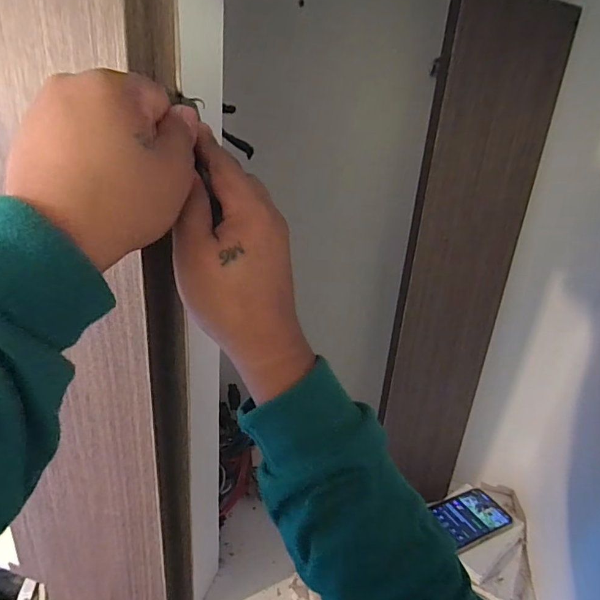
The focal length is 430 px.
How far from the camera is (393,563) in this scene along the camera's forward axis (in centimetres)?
25.0

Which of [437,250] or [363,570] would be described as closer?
[363,570]

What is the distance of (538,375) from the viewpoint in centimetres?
65.1

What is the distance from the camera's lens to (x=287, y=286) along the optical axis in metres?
0.285

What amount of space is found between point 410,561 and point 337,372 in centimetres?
42.8

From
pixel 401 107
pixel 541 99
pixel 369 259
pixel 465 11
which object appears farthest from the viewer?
pixel 369 259

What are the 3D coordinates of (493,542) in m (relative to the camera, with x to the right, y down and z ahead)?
(0.282, 0.354, 0.583)

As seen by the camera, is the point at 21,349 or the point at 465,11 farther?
the point at 465,11

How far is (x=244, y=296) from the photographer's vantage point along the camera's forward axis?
0.835 ft

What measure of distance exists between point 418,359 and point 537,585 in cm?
35.9

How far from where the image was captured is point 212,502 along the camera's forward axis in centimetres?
48.0

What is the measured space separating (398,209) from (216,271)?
0.413m

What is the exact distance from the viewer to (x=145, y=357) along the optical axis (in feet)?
1.129

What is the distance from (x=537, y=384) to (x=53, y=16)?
70.4 centimetres

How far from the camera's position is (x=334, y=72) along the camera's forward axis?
1.991 ft

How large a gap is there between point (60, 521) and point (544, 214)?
0.678 meters

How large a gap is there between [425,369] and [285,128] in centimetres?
39.6

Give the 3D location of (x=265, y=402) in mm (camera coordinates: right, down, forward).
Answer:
(-22, 66, 267)

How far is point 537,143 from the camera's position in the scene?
0.537 metres

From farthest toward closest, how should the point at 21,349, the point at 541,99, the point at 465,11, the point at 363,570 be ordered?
1. the point at 541,99
2. the point at 465,11
3. the point at 363,570
4. the point at 21,349

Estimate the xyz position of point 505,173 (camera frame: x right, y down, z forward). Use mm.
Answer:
(250, -150, 537)

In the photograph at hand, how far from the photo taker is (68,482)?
422mm
